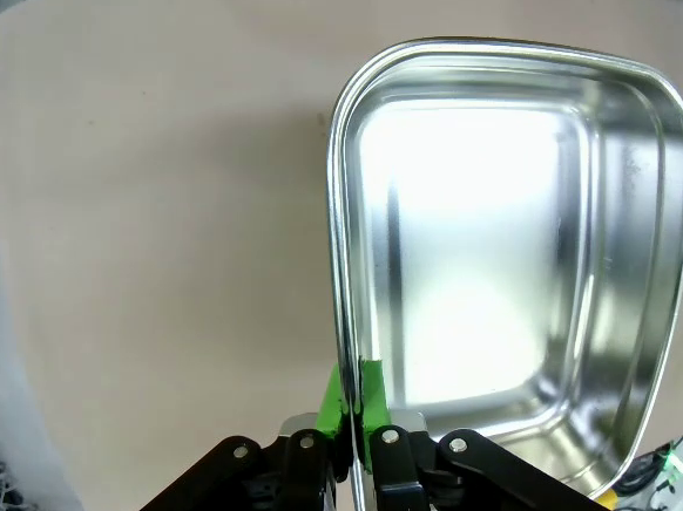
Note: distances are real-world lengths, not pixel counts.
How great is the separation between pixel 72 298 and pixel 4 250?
0.088m

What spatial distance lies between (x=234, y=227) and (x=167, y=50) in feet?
0.514

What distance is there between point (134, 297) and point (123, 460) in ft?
0.577

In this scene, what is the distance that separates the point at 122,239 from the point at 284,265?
0.451 ft

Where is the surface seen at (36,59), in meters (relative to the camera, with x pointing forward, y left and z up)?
(0.280, 0.270, 0.176)

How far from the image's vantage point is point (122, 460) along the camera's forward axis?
0.352m

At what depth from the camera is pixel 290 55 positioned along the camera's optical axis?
0.308 metres

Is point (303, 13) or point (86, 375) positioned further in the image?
point (86, 375)

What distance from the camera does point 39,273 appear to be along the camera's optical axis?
0.313 meters

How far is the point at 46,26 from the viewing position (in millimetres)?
275

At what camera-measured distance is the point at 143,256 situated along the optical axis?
32.3 cm

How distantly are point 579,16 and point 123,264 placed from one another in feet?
1.562

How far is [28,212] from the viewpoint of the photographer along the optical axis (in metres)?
0.303

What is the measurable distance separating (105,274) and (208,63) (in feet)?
0.632

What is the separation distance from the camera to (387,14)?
1.015 feet

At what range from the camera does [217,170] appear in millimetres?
318

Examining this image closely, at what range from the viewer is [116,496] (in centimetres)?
35.9

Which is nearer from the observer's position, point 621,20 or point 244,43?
point 244,43

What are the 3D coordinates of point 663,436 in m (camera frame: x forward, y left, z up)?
(0.434, -0.451, -0.251)

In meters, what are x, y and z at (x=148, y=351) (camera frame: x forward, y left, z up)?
(0.337, 0.167, -0.082)

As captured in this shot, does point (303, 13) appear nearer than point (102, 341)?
Yes
